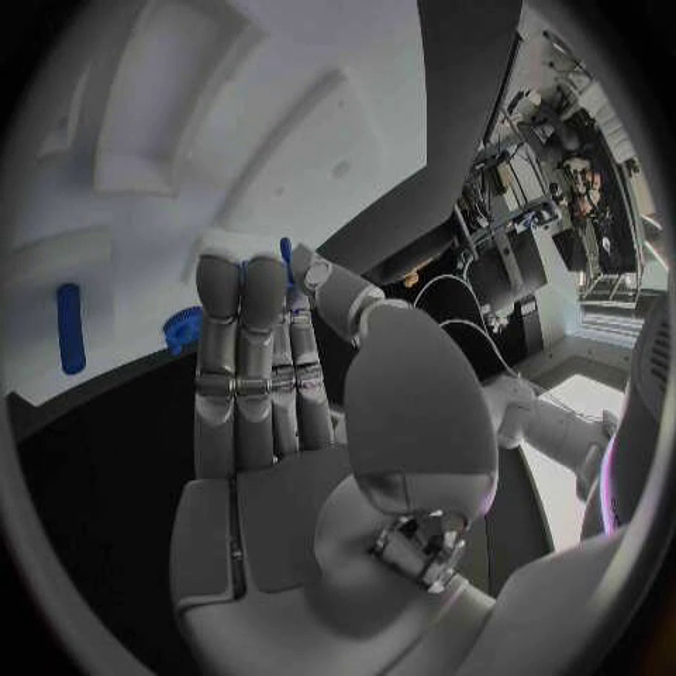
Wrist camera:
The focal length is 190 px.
Prompt: From where this photo was taken, how far away is point (x=268, y=185)? Roughly is fine.
Response: 4 in

Prompt: Of point (x=245, y=203) and point (x=428, y=223), which is a longer way from the camera?
Response: point (x=428, y=223)

Prompt: So which is further, point (x=186, y=233) or point (x=395, y=206)?
Response: point (x=395, y=206)

Prompt: Give me the depth of point (x=351, y=202). Roughly is fine.
Response: 7 in

Prompt: Distance, point (x=395, y=206) to point (x=428, y=223)? Roughly is fine.
Response: 10 in

Prompt: Could you estimate how far point (x=433, y=166) is from the camera? Roughly is fine.
Response: 7 in

